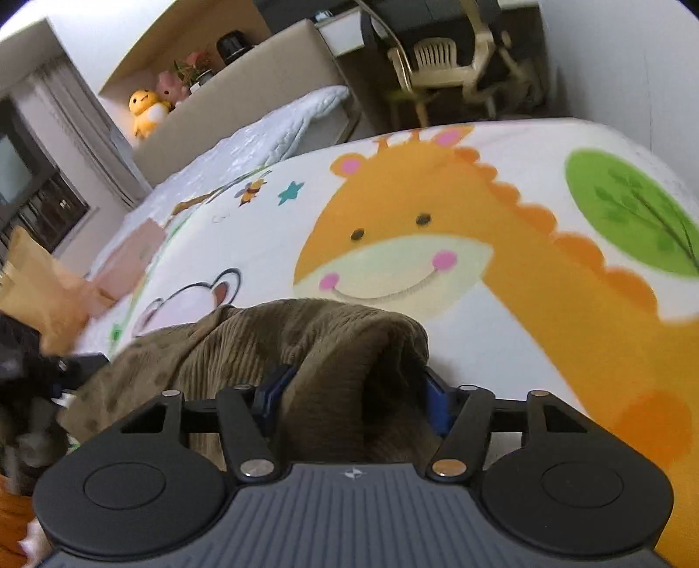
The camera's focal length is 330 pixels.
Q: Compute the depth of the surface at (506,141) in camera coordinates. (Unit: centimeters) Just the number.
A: 25.9
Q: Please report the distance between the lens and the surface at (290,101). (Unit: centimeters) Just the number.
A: 120.6
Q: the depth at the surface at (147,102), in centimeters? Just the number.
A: 147.9
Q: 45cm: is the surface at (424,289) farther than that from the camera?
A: no
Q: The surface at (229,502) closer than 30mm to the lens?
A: no
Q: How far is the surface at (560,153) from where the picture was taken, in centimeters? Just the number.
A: 21.8
